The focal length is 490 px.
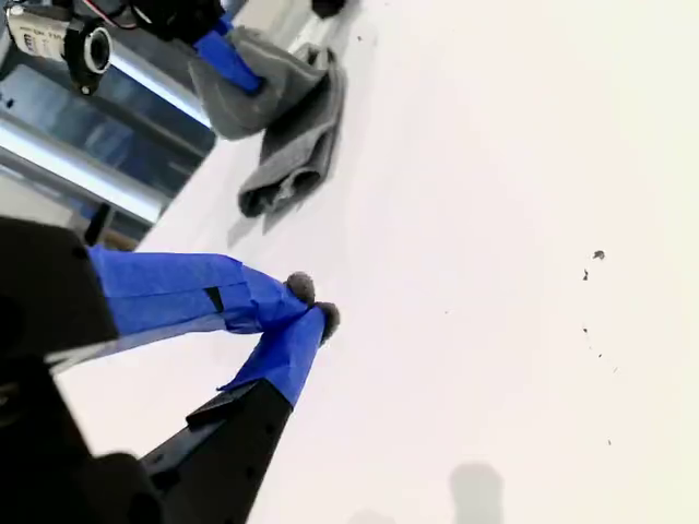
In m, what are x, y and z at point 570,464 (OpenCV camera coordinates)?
(0.069, 0.064, 0.157)

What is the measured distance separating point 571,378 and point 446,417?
5.2 cm

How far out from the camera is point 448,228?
255mm

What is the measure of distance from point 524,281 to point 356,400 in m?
0.097

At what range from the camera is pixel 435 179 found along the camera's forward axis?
0.939 ft

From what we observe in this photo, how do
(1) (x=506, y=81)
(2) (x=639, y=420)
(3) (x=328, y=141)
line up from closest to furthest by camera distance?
(2) (x=639, y=420) < (1) (x=506, y=81) < (3) (x=328, y=141)

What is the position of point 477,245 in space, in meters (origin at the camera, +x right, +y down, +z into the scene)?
(0.059, -0.008, 0.234)

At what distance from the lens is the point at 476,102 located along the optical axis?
0.295 metres

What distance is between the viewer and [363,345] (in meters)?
0.256

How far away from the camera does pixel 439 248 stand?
252mm

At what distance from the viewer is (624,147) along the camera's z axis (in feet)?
0.662

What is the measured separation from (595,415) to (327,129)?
332mm

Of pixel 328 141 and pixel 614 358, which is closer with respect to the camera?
pixel 614 358

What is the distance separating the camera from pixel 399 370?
0.228 m

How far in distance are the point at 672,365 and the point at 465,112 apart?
193 mm

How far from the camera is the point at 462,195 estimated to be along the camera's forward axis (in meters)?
0.260
